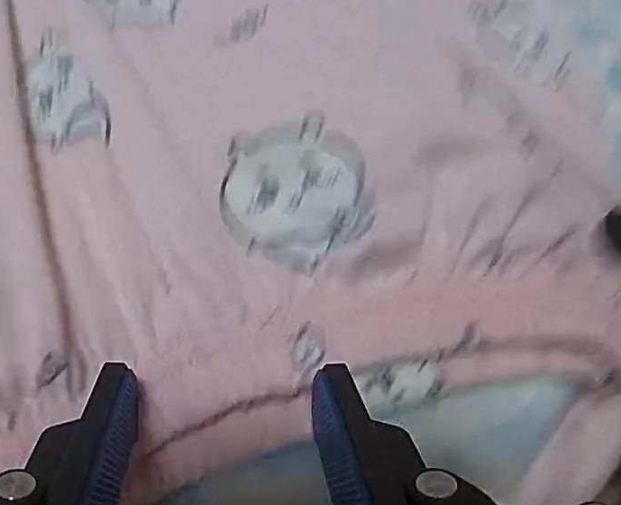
How far from the camera would you say the spot at (534, 451) is (millimeters)? Roughly is fine. Digits only. 139
How far from the camera would you say the pink garment at (143, 144) is (millimeters)? Roughly is fine. Digits only. 138
The spot at (525, 482) or the spot at (47, 496): which one is nearer the camera? spot at (47, 496)
From where this photo was taken, how far away is the spot at (582, 181) (millimeters)? Roughly is fine. Digits only. 174
Which one is less deep in the scene, the spot at (564, 416) or the spot at (233, 277)? spot at (233, 277)
distance from the spot at (534, 451) to the pink garment at (143, 144) (millimeters)? Roughly is fine. Digits only. 135
